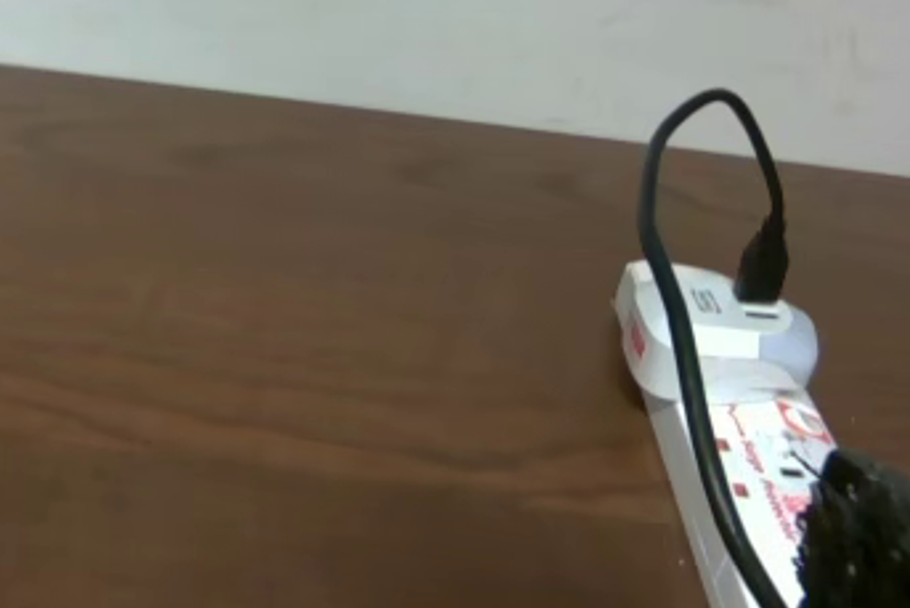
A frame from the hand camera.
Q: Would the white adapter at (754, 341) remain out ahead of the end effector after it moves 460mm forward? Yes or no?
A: No.
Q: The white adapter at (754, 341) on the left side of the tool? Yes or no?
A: No.
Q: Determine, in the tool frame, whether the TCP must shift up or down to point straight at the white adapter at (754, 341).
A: Down.
